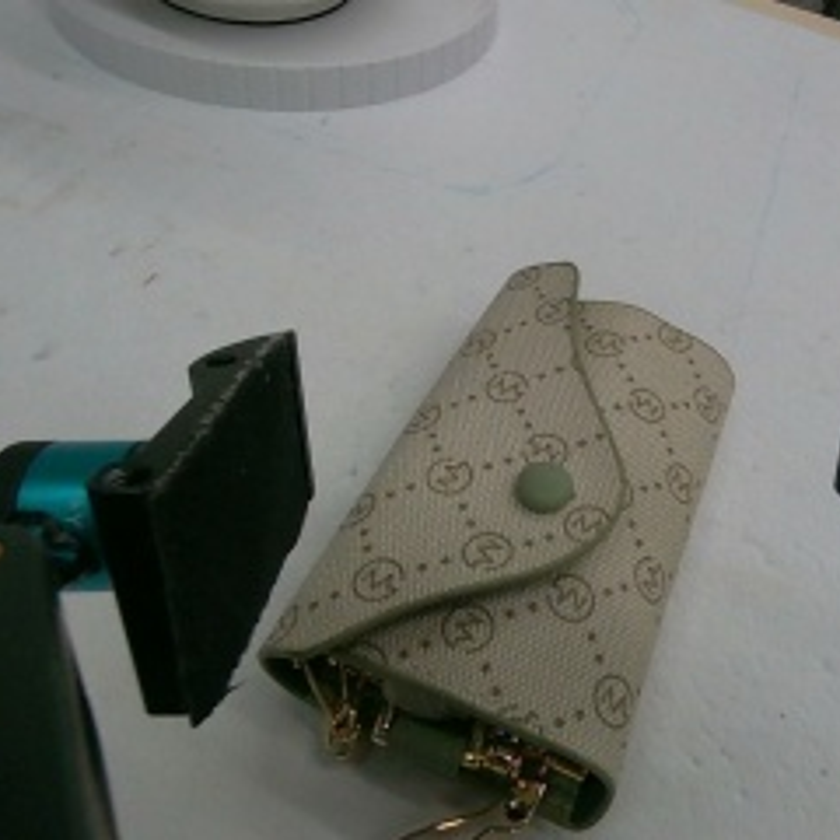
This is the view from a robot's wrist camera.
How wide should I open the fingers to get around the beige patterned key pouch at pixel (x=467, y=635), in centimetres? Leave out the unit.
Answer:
5.7
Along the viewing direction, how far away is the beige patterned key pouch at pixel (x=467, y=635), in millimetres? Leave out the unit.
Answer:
124
